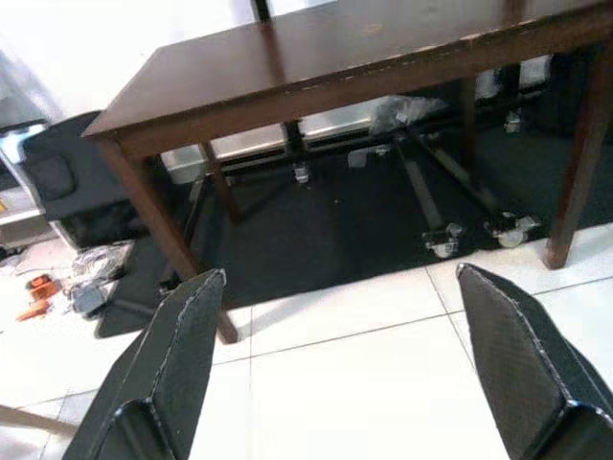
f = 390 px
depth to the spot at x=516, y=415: 0.08 meters
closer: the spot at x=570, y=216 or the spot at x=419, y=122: The spot at x=570, y=216
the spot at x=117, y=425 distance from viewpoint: 0.06 meters
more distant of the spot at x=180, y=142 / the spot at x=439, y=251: The spot at x=439, y=251
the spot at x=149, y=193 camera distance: 0.71 meters
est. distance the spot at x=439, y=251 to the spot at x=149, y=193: 0.73 meters
